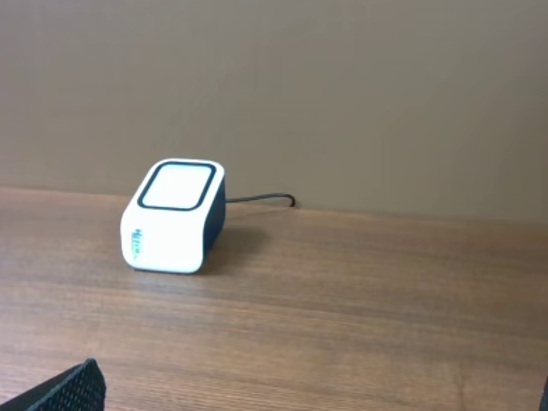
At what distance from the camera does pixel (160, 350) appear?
382 millimeters

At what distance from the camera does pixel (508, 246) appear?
522 millimeters

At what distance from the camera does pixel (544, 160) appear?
542 millimeters

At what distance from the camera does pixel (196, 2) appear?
565 millimeters

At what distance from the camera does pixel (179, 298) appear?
451 millimeters

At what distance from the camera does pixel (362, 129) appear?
580 millimeters

